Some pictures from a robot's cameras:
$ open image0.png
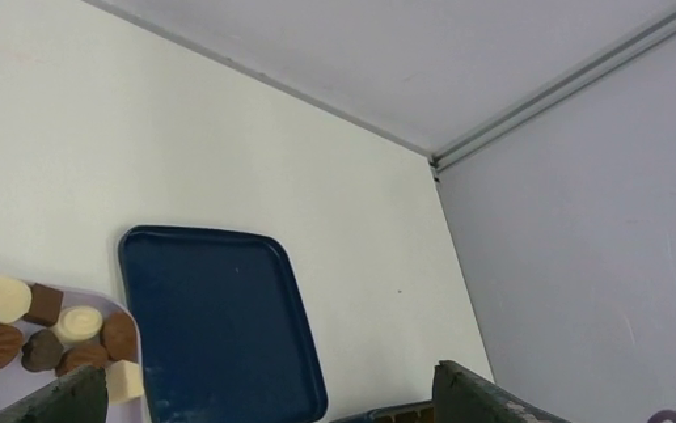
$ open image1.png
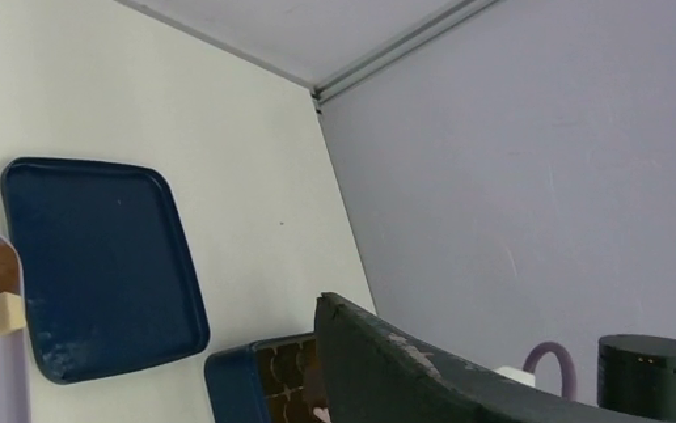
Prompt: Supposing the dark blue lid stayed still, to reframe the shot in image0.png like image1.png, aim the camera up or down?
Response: Down.

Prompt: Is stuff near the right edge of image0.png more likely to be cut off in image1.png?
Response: No.

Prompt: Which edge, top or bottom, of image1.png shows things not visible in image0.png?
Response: Bottom.

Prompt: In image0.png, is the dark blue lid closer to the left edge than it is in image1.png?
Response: No.

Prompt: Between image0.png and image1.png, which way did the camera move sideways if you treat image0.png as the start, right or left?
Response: Right.

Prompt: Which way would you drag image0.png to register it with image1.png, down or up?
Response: Up.

